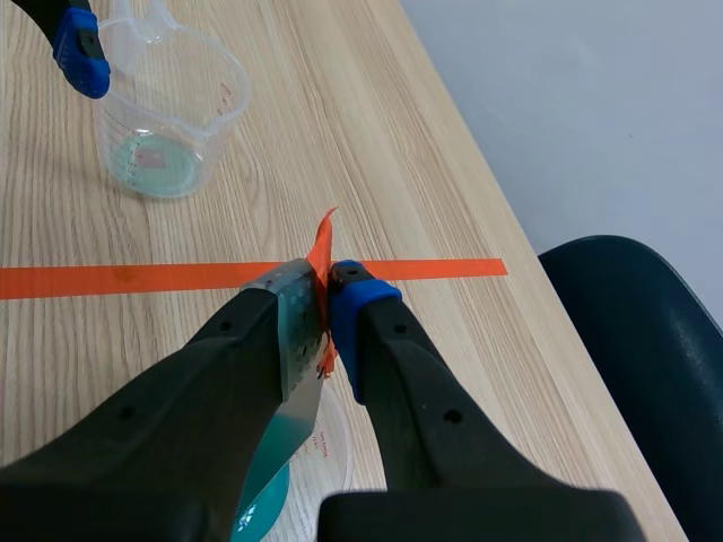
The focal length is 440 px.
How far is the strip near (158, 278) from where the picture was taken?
28.2 cm
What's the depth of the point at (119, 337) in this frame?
25.3 cm
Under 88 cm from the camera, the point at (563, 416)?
Yes
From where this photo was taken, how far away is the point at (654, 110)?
81.8 cm
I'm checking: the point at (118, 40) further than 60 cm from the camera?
No
